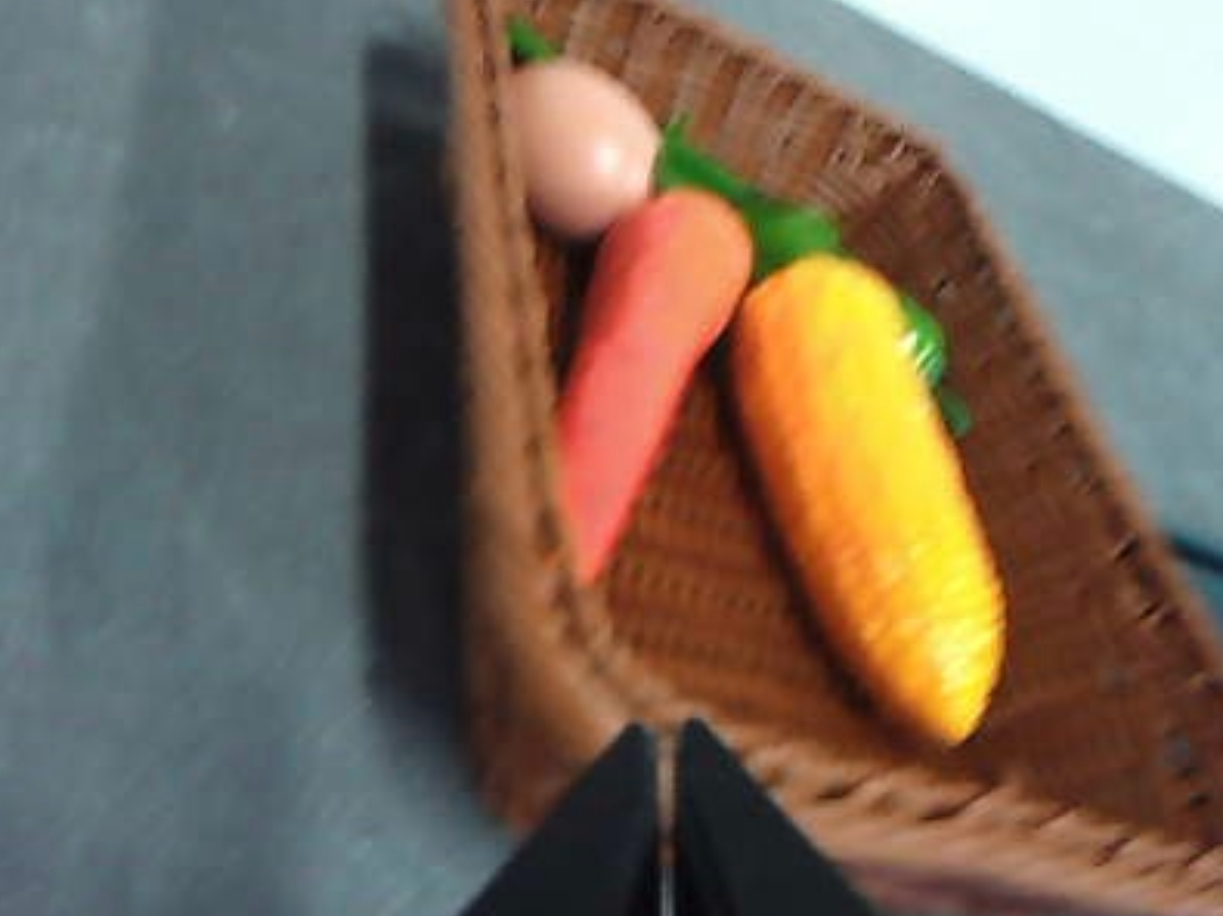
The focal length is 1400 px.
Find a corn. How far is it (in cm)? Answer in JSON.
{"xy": [846, 437], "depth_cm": 33.8}
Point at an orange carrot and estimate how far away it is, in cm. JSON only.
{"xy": [676, 264], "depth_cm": 35.4}
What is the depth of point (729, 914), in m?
0.088
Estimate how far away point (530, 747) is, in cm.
24.4
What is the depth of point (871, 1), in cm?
80.0
